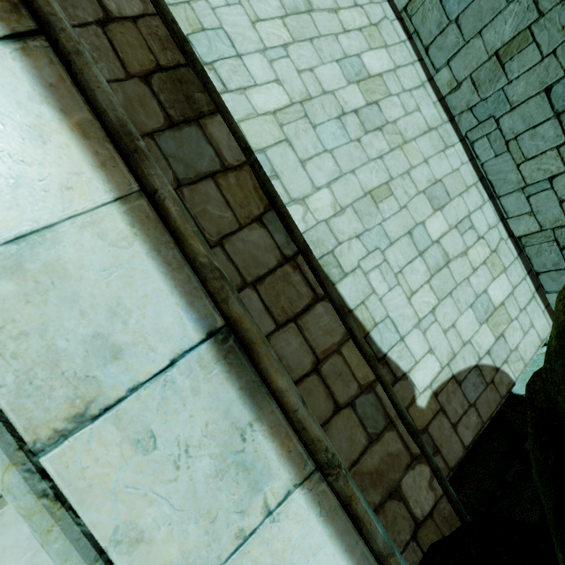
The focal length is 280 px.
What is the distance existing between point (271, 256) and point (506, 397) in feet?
13.2

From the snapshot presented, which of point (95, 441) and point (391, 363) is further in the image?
point (391, 363)

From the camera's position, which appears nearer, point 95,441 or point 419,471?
point 95,441

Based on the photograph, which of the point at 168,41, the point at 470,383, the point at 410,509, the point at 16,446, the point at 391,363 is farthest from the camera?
the point at 470,383

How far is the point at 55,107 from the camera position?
82 centimetres

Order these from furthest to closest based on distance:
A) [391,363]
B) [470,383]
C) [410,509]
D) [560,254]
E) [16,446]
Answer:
[560,254], [470,383], [391,363], [410,509], [16,446]

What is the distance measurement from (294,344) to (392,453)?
122 centimetres

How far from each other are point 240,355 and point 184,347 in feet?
0.57

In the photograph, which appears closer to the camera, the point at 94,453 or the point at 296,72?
the point at 94,453

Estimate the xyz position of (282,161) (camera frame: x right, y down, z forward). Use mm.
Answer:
(-5, -1319, 3070)

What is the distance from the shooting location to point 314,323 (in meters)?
2.16

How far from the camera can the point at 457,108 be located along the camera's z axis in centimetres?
402

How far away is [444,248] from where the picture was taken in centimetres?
383

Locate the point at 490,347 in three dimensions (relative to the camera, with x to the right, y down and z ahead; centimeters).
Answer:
(286, 89, 388)

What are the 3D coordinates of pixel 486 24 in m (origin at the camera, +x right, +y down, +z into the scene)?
(2.44, -3.08, 3.37)

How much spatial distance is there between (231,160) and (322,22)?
2.93 metres

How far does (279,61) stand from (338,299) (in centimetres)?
289

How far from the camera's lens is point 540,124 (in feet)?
11.3

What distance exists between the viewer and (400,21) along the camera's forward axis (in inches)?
163

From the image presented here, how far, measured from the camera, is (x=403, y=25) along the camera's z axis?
4152 millimetres

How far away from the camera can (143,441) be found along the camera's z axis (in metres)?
0.78

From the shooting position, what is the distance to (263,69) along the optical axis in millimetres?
3141

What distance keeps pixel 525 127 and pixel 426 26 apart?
190 centimetres
